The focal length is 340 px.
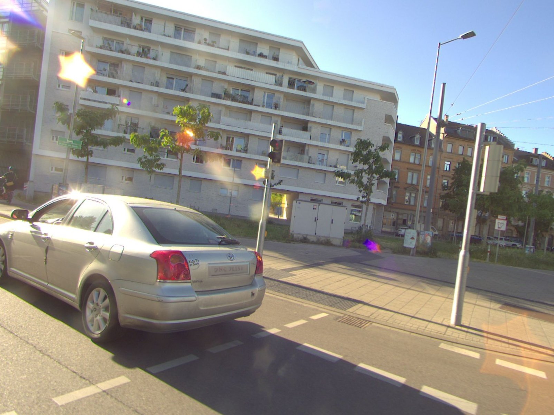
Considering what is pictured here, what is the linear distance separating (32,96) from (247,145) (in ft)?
82.3

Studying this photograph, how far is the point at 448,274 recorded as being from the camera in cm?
1168

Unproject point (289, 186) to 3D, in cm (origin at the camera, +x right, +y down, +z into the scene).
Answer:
(159, -251, 4209)

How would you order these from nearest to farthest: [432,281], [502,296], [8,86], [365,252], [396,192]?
[502,296] < [432,281] < [365,252] < [8,86] < [396,192]

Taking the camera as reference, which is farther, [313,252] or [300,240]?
[300,240]

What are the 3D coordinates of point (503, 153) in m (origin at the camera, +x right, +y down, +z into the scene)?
(3.95, -0.91, 5.73)

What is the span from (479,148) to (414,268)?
722 centimetres

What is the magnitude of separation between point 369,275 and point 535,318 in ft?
13.0

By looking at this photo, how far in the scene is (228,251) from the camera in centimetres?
373

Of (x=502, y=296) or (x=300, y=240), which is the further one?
(x=300, y=240)

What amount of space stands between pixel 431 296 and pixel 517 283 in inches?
246

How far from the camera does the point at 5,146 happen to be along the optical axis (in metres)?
40.0

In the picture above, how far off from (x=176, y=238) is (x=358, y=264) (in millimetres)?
8901

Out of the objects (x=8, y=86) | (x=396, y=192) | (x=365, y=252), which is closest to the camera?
(x=365, y=252)

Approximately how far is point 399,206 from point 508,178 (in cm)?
4166

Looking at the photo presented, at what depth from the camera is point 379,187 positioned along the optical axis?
4763 cm

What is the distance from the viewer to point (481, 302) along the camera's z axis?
7.89 metres

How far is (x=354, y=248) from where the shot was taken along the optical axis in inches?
648

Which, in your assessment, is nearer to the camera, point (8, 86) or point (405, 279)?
point (405, 279)

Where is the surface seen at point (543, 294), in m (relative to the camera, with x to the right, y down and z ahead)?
(8.27, 2.58, 10.00)

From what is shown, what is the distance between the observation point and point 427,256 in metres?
16.9

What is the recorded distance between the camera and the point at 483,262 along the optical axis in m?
18.0

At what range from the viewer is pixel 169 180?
40747 millimetres
